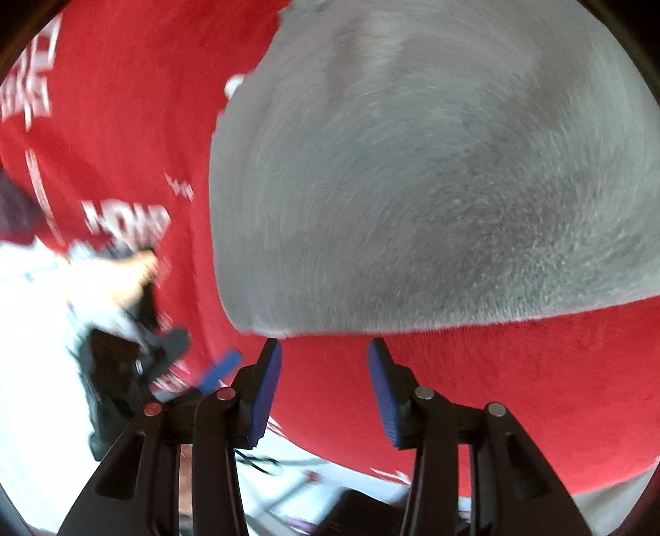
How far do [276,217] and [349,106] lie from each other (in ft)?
0.30

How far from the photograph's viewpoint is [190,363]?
541 millimetres

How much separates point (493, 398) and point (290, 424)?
0.21 meters

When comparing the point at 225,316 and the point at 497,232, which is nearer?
the point at 497,232

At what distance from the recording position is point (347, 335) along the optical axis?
154 millimetres

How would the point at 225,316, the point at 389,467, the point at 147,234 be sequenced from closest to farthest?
the point at 389,467, the point at 225,316, the point at 147,234

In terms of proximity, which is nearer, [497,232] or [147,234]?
[497,232]

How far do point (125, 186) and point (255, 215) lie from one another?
1.482ft

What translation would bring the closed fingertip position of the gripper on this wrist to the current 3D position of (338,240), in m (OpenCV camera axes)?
(0.007, -0.058, 0.009)

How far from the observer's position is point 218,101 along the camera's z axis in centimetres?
25.5

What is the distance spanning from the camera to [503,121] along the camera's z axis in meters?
0.07

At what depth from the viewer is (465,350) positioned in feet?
0.33

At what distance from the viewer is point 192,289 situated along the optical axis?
1.527 ft

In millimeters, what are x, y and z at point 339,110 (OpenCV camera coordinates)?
(9, -100, 124)

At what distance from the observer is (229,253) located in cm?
23.0

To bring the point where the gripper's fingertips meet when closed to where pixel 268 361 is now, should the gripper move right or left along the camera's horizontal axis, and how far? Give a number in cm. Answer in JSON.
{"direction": "left", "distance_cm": 2.4}

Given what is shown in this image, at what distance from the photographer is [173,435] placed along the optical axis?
5.8cm

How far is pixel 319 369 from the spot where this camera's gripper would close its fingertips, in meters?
0.06

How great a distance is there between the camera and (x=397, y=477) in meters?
0.15

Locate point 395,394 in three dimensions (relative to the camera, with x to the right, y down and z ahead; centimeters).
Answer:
(2.4, 3.9, 7.8)

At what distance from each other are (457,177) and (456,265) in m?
0.04

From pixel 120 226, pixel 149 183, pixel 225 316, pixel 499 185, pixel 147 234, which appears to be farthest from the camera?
pixel 147 234

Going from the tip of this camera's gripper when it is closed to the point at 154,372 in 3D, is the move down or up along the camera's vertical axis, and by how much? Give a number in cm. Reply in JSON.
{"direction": "down", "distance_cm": 2.6}

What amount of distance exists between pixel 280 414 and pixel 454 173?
0.26 metres

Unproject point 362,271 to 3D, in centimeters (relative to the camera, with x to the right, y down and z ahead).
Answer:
(2.0, -0.5, 12.9)

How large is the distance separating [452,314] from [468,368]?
1.17 inches

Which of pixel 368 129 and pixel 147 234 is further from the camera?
pixel 147 234
